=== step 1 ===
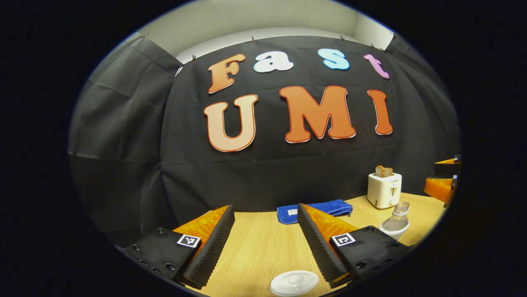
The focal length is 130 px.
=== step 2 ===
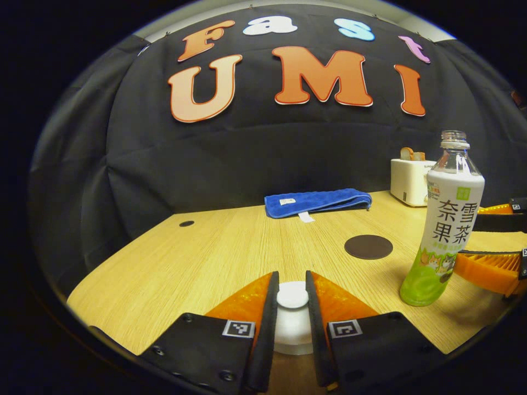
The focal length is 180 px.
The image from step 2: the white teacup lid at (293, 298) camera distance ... 4 inches.
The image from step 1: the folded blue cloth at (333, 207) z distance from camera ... 19 inches.
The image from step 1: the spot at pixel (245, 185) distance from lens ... 25 inches.
